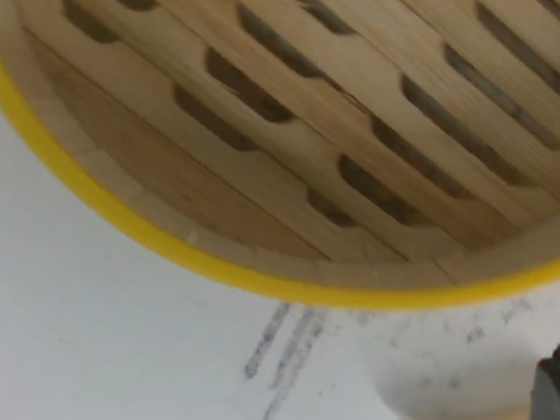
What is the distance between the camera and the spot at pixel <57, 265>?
0.234 metres
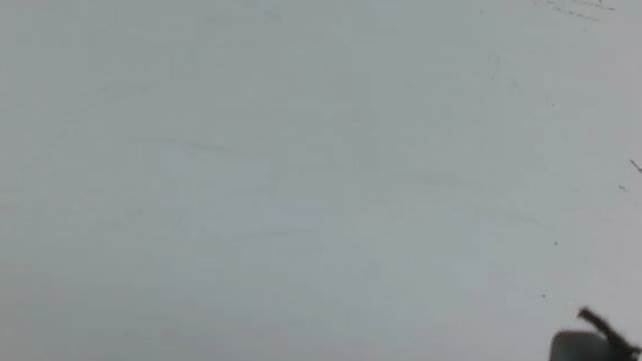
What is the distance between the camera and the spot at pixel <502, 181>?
0.306 metres
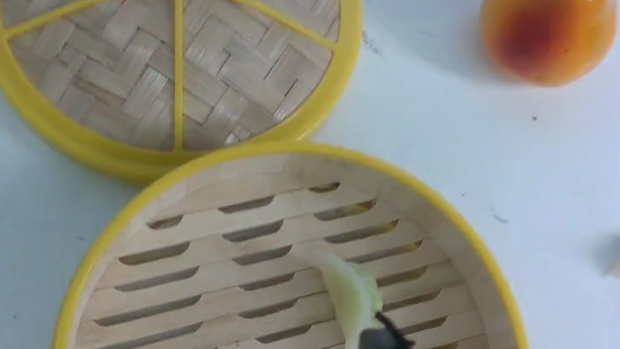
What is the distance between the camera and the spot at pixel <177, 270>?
0.374 metres
